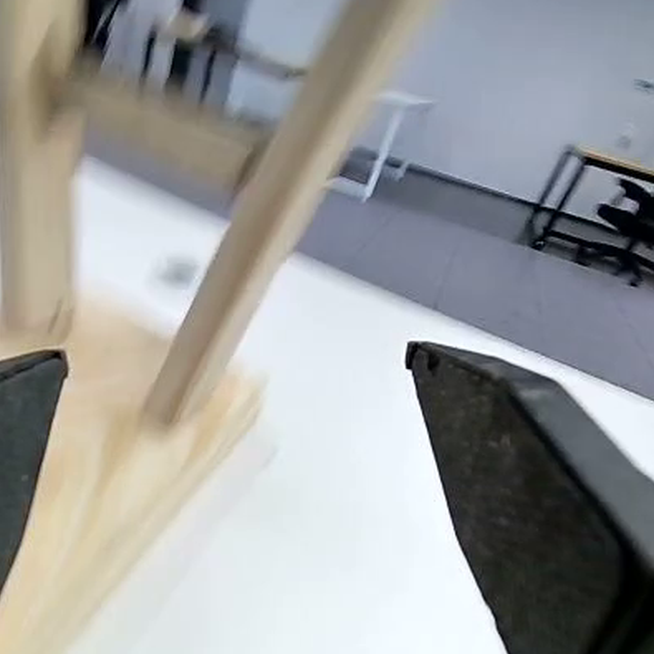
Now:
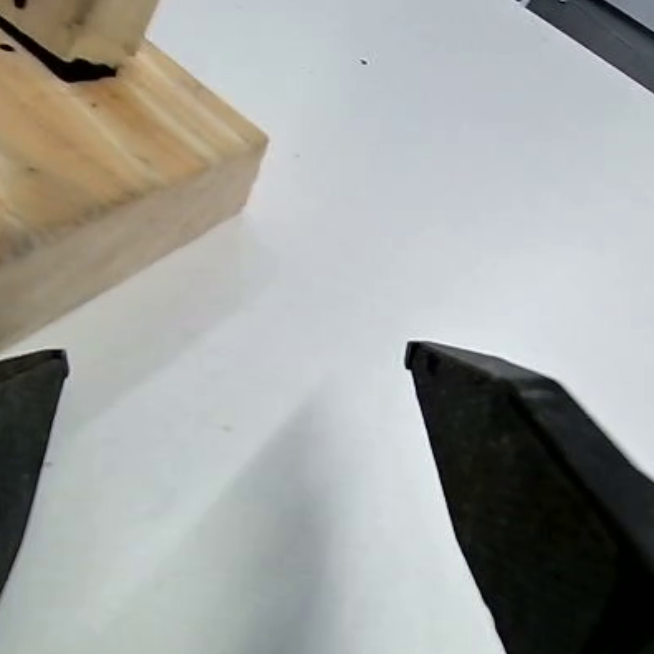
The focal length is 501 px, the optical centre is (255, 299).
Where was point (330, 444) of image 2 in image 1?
out of view
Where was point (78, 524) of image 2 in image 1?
out of view
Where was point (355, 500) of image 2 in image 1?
out of view
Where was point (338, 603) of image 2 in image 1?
out of view
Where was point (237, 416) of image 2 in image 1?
out of view
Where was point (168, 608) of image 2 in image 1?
out of view
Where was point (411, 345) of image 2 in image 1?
on the gripper
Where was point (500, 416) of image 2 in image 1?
on the gripper
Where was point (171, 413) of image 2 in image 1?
out of view
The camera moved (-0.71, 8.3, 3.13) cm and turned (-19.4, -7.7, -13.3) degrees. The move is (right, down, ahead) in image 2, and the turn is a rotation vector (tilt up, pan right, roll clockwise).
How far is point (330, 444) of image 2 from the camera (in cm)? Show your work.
In image 1: out of view, so can't triangulate
Depth ≈ 12.4 cm
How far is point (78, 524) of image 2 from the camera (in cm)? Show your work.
In image 1: out of view, so can't triangulate
Depth ≈ 9.8 cm
